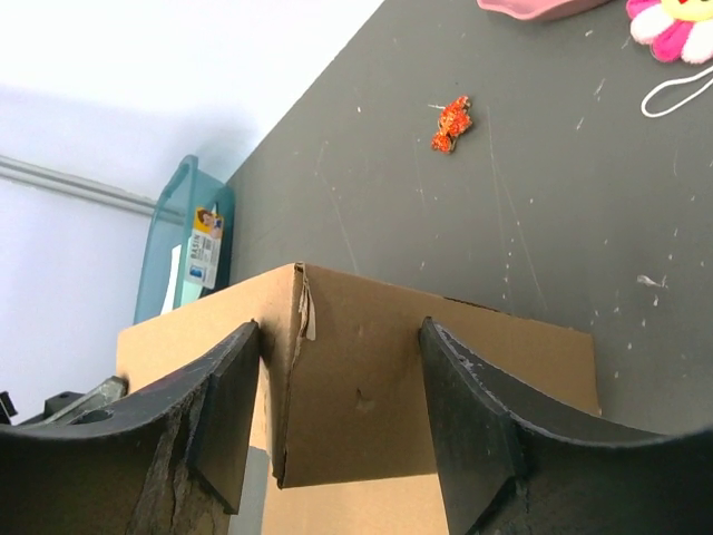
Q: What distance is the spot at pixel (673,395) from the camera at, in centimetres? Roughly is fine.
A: Looks like 20 cm.
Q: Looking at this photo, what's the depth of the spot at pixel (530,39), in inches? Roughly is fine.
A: 12 in or so.
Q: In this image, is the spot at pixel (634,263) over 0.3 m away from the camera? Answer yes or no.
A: No.
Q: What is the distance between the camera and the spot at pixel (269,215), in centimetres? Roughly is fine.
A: Roughly 61 cm.
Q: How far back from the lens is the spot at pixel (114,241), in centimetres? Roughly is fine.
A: The spot at pixel (114,241) sits about 84 cm away.
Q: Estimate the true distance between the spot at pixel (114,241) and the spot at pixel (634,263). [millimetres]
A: Best guess: 876 mm.
